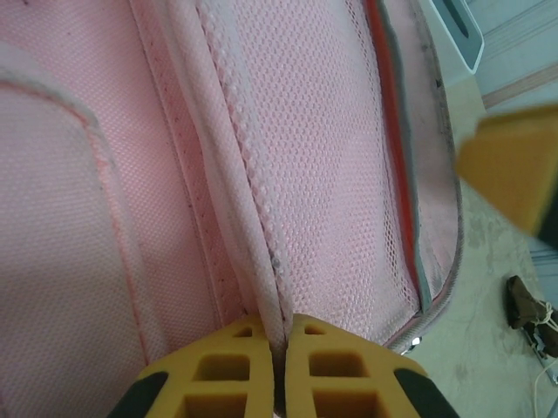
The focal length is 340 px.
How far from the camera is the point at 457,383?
12.46 inches

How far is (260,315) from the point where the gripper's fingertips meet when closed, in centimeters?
1.8

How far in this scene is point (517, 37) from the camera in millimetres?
587

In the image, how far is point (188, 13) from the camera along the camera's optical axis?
0.225 feet

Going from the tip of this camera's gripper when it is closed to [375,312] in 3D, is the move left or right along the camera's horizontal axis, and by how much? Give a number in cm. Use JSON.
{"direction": "right", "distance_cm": 3.3}

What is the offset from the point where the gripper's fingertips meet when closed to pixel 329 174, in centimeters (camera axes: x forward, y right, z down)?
(0.8, 1.5, -4.4)

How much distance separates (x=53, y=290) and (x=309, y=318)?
0.197 ft

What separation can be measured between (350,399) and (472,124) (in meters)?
0.560

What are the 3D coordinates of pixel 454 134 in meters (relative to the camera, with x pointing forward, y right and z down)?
(0.462, 0.245, -0.099)

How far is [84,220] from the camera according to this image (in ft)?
0.259

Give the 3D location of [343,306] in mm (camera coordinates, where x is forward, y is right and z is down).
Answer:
(102, 20, 30)

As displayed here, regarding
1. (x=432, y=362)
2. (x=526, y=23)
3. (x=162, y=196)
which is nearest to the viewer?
(x=162, y=196)

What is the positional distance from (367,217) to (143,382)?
0.081m

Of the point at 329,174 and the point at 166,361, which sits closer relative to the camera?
the point at 166,361

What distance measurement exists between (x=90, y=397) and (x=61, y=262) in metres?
0.032

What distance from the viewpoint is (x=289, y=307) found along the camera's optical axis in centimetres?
7.6

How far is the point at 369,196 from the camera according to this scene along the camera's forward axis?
0.116 m

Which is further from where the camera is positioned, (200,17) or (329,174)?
(329,174)

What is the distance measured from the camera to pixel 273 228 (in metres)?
0.073

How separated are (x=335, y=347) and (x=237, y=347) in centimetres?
2.1

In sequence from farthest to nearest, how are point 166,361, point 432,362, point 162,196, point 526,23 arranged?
point 526,23 > point 432,362 > point 162,196 > point 166,361

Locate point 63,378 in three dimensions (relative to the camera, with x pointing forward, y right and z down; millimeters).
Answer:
(73, -46, 38)

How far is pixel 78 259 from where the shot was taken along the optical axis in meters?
0.077

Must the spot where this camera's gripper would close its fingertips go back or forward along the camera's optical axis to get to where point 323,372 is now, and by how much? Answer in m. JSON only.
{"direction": "back", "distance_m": 0.020}

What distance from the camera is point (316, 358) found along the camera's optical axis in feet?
0.236

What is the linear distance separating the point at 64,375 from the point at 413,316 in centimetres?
11.6
